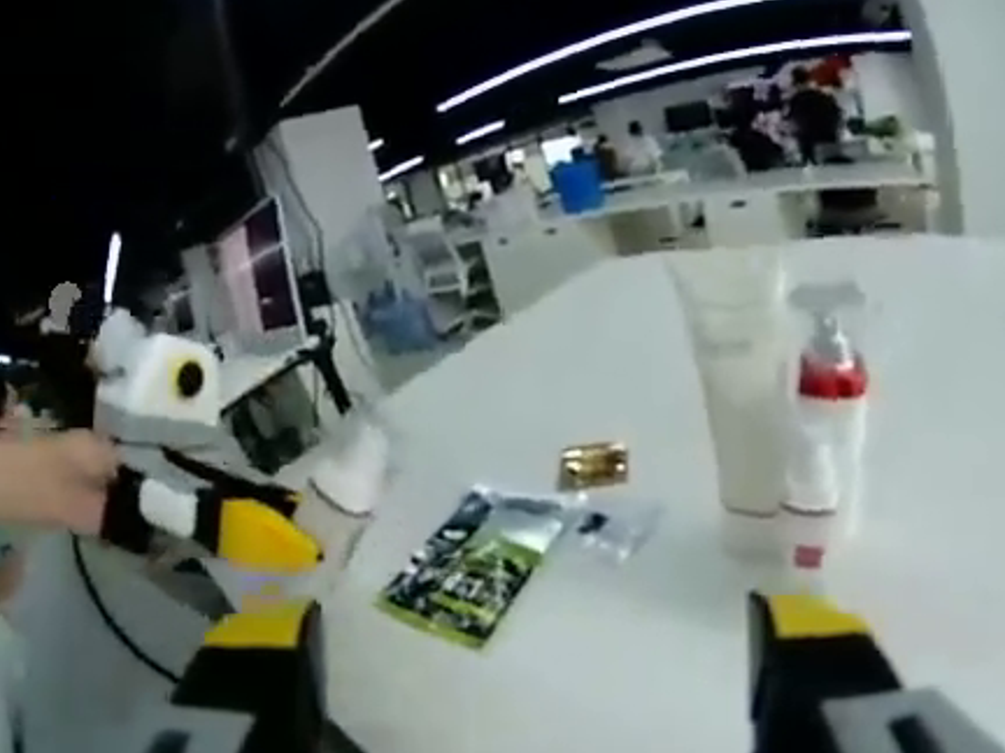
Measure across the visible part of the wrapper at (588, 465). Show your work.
Real size ≈ 6.3 cm
Endpoints: (559, 470), (626, 461)
Size in the image = √((626 - 559)² + (470 - 461)²) = 68 px
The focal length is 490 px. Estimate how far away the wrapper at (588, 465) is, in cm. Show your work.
Distance from the camera = focal length × real size / size in the image = 490 × 6.3 / 68 = 45.4 cm
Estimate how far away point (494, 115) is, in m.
5.204
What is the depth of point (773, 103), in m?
3.837
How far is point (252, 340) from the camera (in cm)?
84.1
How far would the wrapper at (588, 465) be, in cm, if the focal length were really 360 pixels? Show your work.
Distance from the camera = focal length × real size / size in the image = 360 × 6.3 / 68 = 33.4 cm
